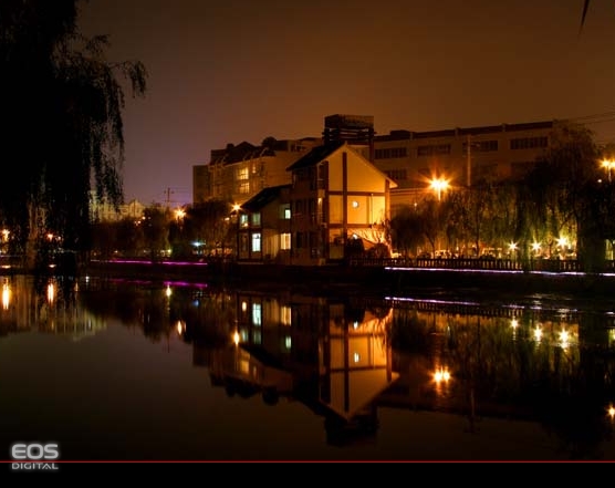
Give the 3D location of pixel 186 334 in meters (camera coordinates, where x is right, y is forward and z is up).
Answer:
(-4.39, 27.42, -3.29)

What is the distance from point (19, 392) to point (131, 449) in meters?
5.81

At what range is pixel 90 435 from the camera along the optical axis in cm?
1235

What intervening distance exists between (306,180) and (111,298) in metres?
21.2

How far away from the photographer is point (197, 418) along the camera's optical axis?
1385 cm

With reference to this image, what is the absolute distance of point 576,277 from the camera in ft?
121

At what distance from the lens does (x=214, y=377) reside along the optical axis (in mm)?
18438

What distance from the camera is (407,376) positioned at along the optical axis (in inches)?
689

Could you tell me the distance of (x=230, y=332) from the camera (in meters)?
27.5

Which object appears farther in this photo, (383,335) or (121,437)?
(383,335)

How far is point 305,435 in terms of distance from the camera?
491 inches

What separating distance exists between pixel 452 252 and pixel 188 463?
4338cm

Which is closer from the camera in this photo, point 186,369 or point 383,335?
point 186,369

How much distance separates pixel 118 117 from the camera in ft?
29.3

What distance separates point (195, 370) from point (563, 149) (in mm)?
30821

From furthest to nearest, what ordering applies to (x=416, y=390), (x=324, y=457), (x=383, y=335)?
(x=383, y=335) > (x=416, y=390) > (x=324, y=457)

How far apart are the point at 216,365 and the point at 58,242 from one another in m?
12.2

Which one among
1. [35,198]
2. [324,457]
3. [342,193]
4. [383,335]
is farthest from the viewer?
[342,193]

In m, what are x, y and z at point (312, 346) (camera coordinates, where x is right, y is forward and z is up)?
(0.15, 23.24, -3.15)

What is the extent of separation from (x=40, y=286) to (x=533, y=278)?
109 ft

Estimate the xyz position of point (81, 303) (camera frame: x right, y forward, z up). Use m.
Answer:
(-12.70, 42.34, -3.35)

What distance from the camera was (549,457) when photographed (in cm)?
1040

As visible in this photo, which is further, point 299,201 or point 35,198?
point 299,201
